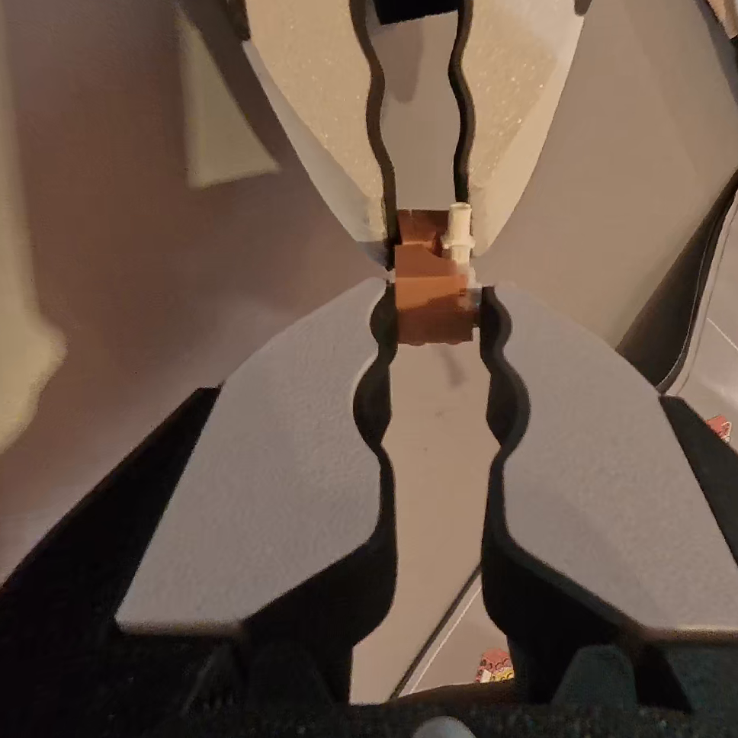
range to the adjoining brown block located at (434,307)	127 millimeters
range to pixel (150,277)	218 millimeters
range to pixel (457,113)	240 millimeters
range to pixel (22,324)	209 millimeters
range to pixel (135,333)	220 millimeters
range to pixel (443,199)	246 millimeters
